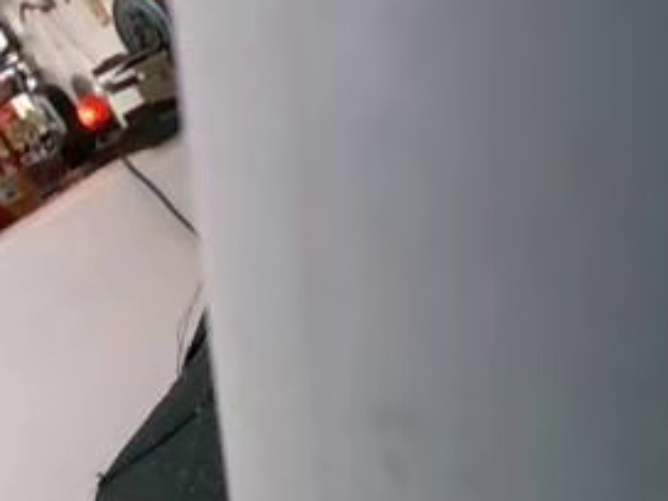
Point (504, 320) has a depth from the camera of 4.3 centimeters.
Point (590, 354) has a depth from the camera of 4.3 centimeters.
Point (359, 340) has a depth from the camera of 4.5 centimeters.
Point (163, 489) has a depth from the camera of 6.9 centimeters.
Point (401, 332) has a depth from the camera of 4.4 centimeters.
